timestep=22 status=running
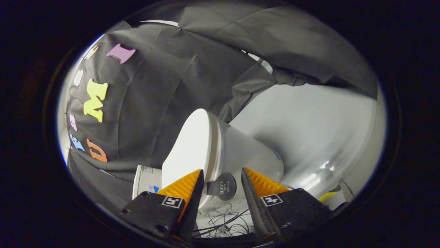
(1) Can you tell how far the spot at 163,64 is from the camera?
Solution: Approximately 62.6 centimetres
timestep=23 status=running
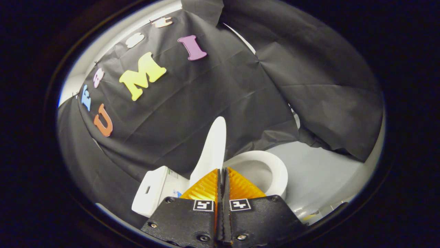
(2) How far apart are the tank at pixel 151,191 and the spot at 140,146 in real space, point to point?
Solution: Approximately 77.9 centimetres
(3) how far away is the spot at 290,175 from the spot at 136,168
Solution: Approximately 157.8 centimetres
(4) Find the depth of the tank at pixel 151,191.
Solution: Approximately 30.1 centimetres
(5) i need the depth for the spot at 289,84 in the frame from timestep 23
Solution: Approximately 62.7 centimetres
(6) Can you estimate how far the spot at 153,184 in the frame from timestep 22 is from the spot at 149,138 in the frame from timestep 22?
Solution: Approximately 60.9 centimetres
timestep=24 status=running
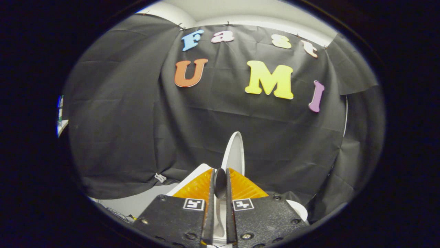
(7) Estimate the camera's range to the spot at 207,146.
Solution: Approximately 102.8 centimetres
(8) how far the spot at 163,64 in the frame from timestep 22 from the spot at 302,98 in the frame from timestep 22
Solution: Approximately 99.9 centimetres
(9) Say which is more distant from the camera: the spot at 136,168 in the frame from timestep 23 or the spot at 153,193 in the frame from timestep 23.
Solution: The spot at 136,168 in the frame from timestep 23
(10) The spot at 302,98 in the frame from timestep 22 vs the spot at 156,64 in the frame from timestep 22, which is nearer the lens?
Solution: The spot at 302,98 in the frame from timestep 22
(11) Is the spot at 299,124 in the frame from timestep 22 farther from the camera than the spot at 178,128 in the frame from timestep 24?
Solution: No
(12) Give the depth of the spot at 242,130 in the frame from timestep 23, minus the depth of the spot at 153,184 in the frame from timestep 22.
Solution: 66.3 centimetres
